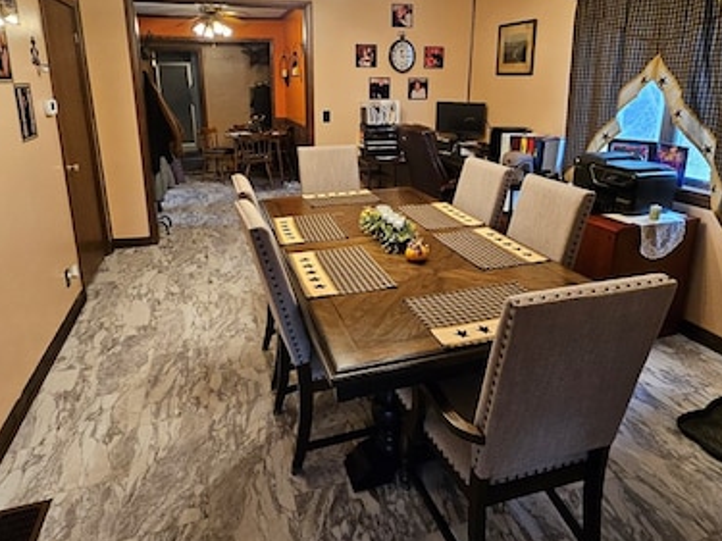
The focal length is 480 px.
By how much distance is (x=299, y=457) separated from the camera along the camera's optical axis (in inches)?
78.1

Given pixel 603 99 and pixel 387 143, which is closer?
pixel 603 99

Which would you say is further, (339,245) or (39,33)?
(39,33)

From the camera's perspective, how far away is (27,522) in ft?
6.10

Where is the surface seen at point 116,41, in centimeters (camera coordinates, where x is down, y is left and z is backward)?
(-200, 210, -396)

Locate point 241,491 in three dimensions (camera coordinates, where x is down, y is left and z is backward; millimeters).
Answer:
(818, 451, -1961)

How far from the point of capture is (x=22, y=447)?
7.24 ft

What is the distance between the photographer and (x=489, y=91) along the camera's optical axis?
4676mm

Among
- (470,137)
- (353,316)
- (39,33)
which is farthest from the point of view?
(470,137)

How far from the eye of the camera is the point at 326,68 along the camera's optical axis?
15.2 ft

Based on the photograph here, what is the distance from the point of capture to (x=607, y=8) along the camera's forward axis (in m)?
3.05

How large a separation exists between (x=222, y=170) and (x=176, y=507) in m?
6.50

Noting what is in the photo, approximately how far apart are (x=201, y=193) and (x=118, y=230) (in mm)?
2087

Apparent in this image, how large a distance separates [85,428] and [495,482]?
1.85 metres

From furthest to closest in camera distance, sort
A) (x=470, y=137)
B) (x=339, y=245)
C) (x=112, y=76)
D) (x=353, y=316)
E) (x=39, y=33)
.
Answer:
1. (x=470, y=137)
2. (x=112, y=76)
3. (x=39, y=33)
4. (x=339, y=245)
5. (x=353, y=316)

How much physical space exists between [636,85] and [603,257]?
119 centimetres

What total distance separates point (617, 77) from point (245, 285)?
301 centimetres

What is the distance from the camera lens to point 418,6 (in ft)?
15.1

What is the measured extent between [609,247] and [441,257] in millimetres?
1230

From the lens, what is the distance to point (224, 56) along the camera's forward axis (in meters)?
8.37

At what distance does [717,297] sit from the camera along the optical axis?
2821mm

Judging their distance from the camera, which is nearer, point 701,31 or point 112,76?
point 701,31

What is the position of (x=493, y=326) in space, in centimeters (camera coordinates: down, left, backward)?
(16, -41, -151)
